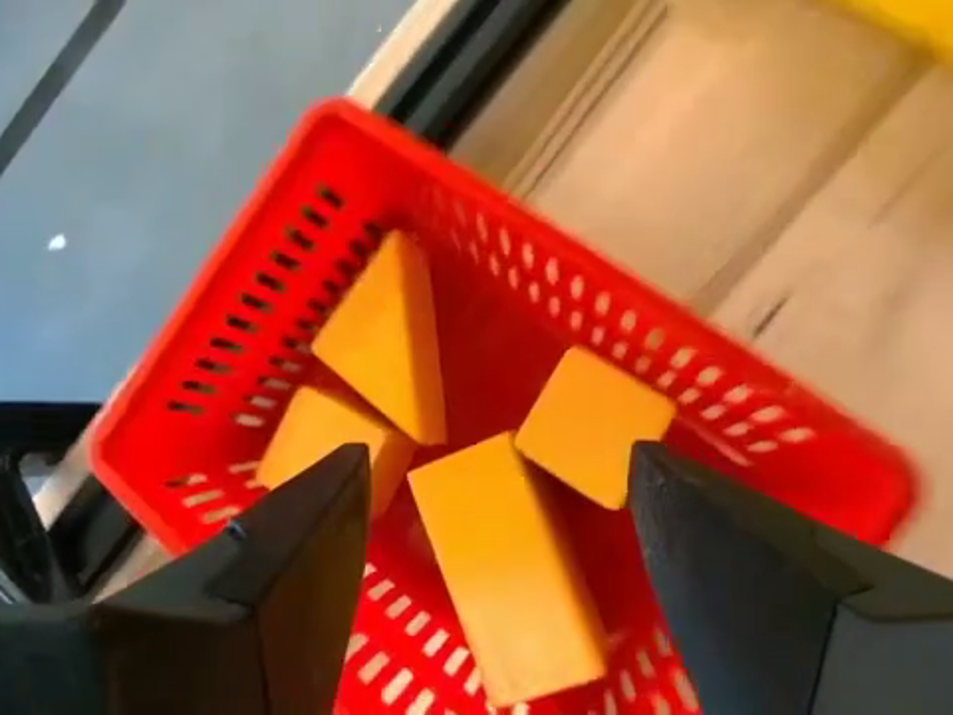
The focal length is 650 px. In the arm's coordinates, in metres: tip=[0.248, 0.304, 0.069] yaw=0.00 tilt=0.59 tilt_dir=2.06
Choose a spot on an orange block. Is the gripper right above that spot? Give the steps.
Orange block: at (600, 410)
Where the gripper would land: (549, 472)
Offset right in the image ~ 0.013 m
Offset up in the image ~ 0.014 m
Image right, in the arm's axes = (cos(yaw), sin(yaw)) = (cos(0.00), sin(0.00)) = (1.000, 0.000)
Image up, in the arm's axes = (-sin(yaw), cos(yaw)) = (0.000, 1.000)
Move = offset right * image right + offset up * image up = 0.013 * (1.000, 0.000) + 0.014 * (0.000, 1.000) = (0.013, 0.014) m
Target = tip + move = (0.248, 0.304) + (0.013, 0.014) = (0.261, 0.318) m
Length of the move = sqrt(0.013**2 + 0.014**2) = 0.019 m
Lined up (within 0.02 m)? 0.019 < 0.02, so yes
